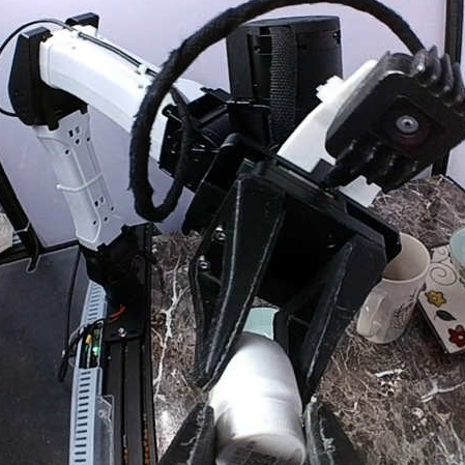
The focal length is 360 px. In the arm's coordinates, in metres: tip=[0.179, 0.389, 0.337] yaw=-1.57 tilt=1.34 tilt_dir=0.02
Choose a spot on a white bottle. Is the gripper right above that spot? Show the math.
White bottle: pixel (254, 400)
Spot straight below the gripper: (261, 418)
Offset right in the image: about -0.001 m
Offset up in the image: about 0.002 m
Image right, in the arm's axes = (cos(yaw), sin(yaw)) = (cos(-1.57), sin(-1.57)) = (0.001, -1.000)
Image up, in the arm's axes = (-sin(yaw), cos(yaw)) = (1.000, 0.001)
Move = offset right * image right + offset up * image up = -0.001 * (0.001, -1.000) + 0.002 * (1.000, 0.001) = (0.002, 0.001) m
Goal = tip + move = (0.179, 0.389) + (0.002, 0.001) = (0.181, 0.390) m
Length of the move = sqrt(0.002^2 + 0.001^2) = 0.002 m
Lined up (within 0.02 m)? 0.002 < 0.02, so yes
